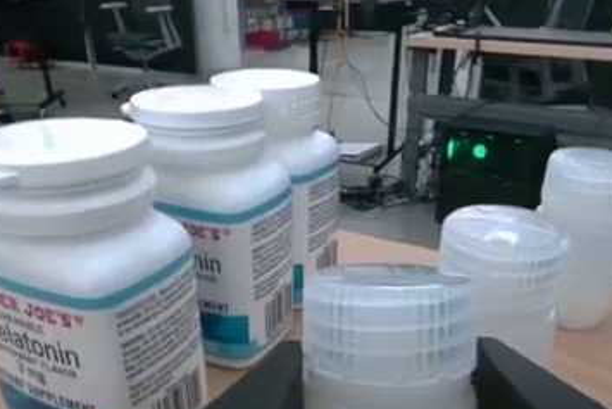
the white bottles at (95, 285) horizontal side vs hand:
Left.
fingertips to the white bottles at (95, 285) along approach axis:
1.1 in.
